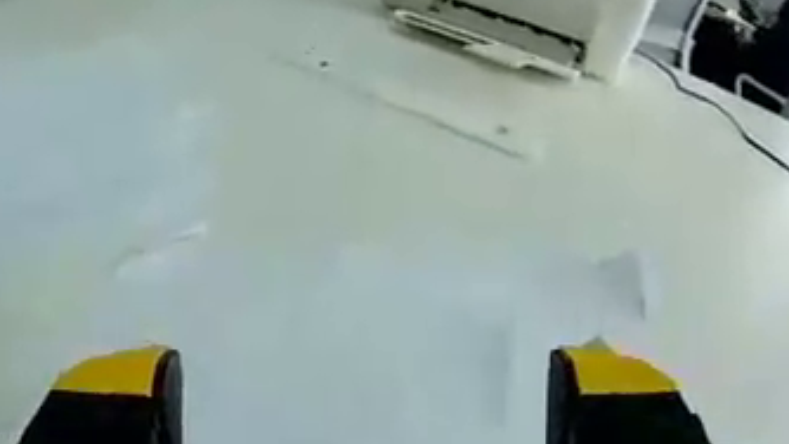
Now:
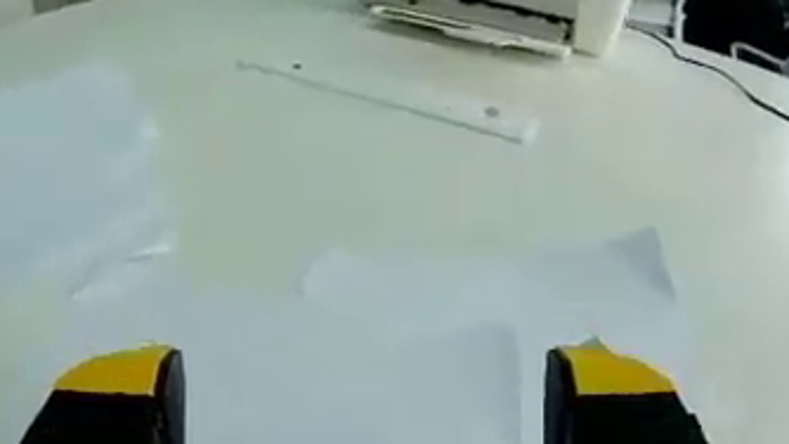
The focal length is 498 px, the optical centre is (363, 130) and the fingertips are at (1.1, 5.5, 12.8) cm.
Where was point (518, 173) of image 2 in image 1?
[523, 189]
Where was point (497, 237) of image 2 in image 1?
[502, 247]
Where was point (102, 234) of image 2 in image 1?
[137, 212]
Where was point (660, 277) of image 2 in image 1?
[639, 302]
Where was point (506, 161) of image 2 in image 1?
[513, 177]
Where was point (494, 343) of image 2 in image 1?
[492, 349]
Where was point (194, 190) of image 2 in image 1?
[231, 177]
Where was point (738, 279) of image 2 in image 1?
[710, 309]
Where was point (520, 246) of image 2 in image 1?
[523, 258]
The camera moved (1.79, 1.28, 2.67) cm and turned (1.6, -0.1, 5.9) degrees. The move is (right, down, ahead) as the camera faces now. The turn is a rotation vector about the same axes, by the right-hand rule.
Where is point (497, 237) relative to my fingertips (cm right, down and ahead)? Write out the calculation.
In image 1: (502, 247)
Lens distortion: too large to triangulate
Depth ≈ 26.7 cm
Right of the camera ≈ 7.5 cm
Down from the camera ≈ 6.0 cm
Offset = (right, down, depth) - fingertips = (7.5, 6.0, 26.7) - (1.1, 5.5, 12.8) = (6.4, 0.5, 13.9) cm
Between the fingers? no
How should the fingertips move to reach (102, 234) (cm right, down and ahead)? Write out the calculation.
In image 1: (137, 212)
Lens distortion: too large to triangulate
Depth ≈ 24.2 cm
Right of the camera ≈ -14.3 cm
Down from the camera ≈ 5.7 cm
Offset = (right, down, depth) - fingertips = (-14.3, 5.7, 24.2) - (1.1, 5.5, 12.8) = (-15.4, 0.2, 11.4) cm
Between the fingers? no
